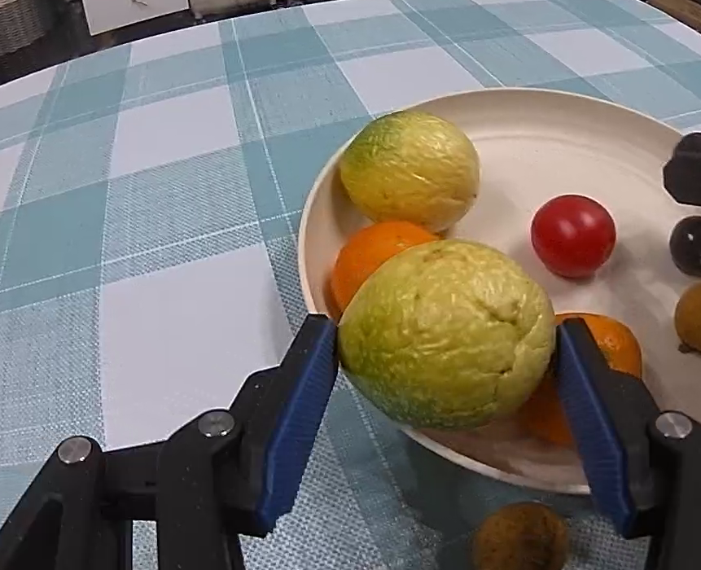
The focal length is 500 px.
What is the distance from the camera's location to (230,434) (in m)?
0.082

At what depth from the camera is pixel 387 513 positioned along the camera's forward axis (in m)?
0.148

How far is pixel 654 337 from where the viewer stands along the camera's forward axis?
0.173 meters

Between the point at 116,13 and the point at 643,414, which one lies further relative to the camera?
the point at 116,13

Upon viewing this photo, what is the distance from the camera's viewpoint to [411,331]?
102 mm

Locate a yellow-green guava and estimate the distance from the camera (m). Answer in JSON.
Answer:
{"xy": [445, 333], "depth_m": 0.100}

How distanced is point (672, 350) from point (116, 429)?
21.6 centimetres

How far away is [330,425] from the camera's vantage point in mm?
170

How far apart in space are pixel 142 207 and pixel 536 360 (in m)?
0.217

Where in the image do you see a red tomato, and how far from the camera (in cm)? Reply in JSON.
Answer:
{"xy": [571, 234], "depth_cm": 18.0}

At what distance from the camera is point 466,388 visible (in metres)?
0.100

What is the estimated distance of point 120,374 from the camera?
7.33 inches

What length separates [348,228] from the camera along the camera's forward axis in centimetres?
20.8

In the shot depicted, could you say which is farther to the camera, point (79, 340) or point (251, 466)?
point (79, 340)

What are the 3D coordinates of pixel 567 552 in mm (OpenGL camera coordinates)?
(55, -78, -117)

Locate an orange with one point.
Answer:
(372, 256)

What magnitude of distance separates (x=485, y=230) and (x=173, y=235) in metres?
0.148

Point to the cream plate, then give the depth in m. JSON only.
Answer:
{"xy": [541, 109], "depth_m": 0.248}

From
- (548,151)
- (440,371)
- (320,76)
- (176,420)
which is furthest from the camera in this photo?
(320,76)

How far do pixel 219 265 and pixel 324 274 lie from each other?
0.199ft

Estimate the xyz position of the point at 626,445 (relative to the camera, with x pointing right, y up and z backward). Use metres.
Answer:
(0.043, -0.028, -0.070)

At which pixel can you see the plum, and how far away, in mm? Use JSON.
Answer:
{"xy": [700, 243], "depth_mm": 175}
